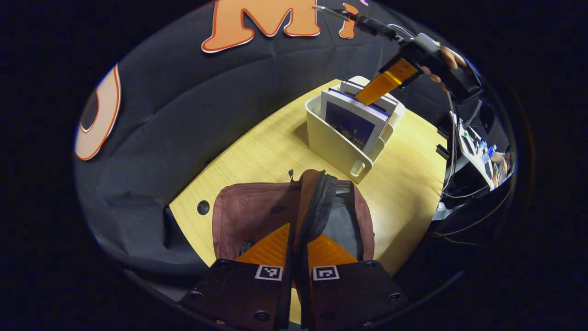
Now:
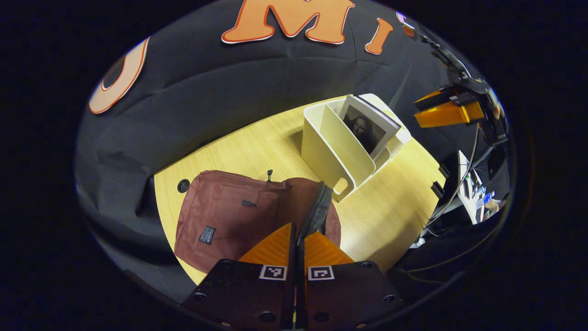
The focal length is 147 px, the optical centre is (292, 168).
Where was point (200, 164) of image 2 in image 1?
[212, 182]
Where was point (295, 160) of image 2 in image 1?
[305, 154]
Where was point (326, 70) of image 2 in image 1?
[308, 61]
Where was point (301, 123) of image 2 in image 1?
[301, 116]
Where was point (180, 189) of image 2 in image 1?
[201, 212]
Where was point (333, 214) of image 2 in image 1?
[360, 197]
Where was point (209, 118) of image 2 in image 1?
[209, 133]
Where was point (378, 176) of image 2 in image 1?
[386, 151]
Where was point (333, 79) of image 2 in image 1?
[316, 68]
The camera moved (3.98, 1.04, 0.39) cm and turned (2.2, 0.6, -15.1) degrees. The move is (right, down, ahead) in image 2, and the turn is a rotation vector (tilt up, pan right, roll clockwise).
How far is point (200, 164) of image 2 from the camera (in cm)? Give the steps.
Match in image 1: (212, 182)
Lens distortion: too large to triangulate
Estimated depth ≈ 45.0 cm
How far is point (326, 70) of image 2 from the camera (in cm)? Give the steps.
Match in image 1: (308, 61)
Lens distortion: too large to triangulate
Estimated depth ≈ 42.5 cm
